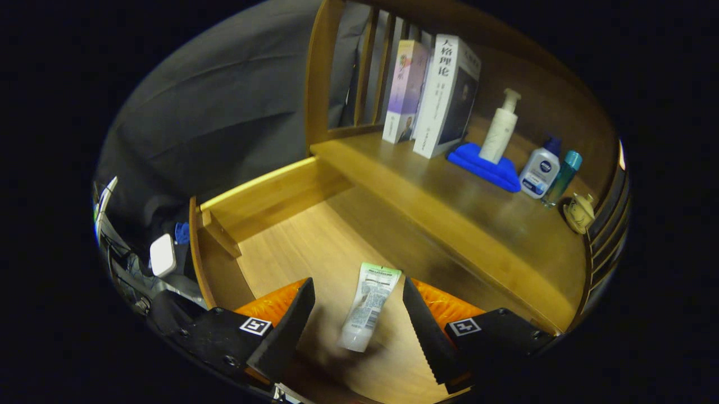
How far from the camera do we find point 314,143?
278 mm

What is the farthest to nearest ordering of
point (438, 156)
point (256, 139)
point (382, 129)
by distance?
point (256, 139)
point (382, 129)
point (438, 156)

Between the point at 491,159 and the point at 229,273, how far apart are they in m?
0.452

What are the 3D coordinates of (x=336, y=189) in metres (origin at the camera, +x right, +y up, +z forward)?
(-0.054, 0.044, 0.343)

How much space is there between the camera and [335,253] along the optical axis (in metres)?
0.256

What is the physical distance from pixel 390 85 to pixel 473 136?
0.769ft

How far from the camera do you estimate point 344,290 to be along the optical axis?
21.3cm

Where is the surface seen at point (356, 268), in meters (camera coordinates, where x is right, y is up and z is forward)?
(-0.011, -0.093, 0.241)

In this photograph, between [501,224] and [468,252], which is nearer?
[468,252]

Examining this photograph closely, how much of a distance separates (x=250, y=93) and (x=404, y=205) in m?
0.792

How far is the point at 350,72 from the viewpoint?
1.878ft

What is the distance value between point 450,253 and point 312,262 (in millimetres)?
178

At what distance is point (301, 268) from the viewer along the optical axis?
22.8 centimetres

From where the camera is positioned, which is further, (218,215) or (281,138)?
(281,138)

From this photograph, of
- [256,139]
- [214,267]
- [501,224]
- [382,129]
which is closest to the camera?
[214,267]

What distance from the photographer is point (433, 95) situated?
0.205 m

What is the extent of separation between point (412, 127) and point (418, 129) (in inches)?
1.73

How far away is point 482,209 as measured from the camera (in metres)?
0.194

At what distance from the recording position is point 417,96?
247mm

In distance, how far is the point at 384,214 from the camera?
0.334 meters

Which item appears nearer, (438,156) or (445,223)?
(445,223)

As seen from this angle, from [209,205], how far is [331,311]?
0.712 ft

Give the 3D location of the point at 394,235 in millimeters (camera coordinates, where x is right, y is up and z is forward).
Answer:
(49, -49, 299)
